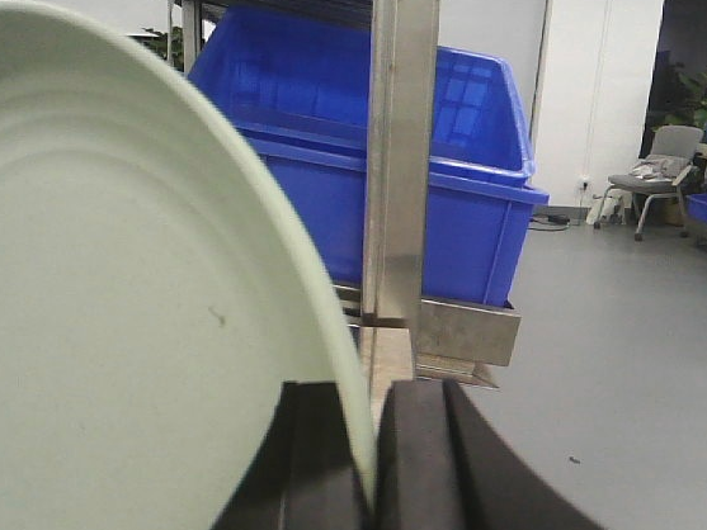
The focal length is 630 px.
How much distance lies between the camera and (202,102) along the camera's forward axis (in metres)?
0.12

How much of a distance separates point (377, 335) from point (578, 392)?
1.68 metres

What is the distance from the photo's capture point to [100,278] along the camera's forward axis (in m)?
0.15

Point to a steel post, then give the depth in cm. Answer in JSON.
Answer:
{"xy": [400, 148], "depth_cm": 63.9}

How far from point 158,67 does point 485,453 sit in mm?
92

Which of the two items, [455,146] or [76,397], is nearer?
[76,397]

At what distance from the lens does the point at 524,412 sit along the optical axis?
6.556 ft

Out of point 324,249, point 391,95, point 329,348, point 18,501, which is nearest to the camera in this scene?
point 329,348

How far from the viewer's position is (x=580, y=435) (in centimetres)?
186.7

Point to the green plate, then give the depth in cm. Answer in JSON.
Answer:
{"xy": [128, 325], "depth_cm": 15.2}

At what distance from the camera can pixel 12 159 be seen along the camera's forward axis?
0.526ft

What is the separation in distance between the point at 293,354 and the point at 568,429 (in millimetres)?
1950

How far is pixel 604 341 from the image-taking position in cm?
253.2

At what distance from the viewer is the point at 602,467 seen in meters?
1.71

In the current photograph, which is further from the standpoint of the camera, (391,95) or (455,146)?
(455,146)

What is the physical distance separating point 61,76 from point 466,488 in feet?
0.41

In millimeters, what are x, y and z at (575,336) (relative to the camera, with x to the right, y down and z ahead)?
(917, 296, 2585)

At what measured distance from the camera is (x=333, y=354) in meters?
0.10

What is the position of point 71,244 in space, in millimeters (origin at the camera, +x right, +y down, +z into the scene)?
(-69, -5, 156)
